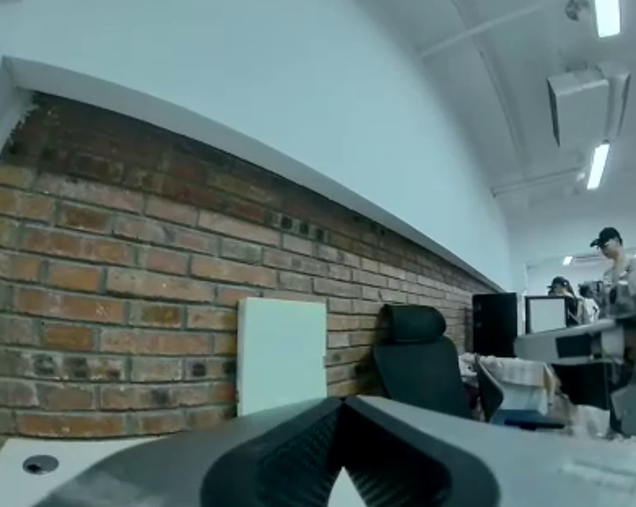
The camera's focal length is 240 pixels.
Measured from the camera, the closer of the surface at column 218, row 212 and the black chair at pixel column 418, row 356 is the surface at column 218, row 212.
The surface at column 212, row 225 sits 0.583m from the camera.
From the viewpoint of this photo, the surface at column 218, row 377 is 0.518m away.
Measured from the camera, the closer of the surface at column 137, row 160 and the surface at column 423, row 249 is the surface at column 137, row 160.
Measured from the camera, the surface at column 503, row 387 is 1.245m away.
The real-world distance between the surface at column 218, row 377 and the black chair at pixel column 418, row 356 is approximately 0.731m.
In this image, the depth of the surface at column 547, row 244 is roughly 3.271m.
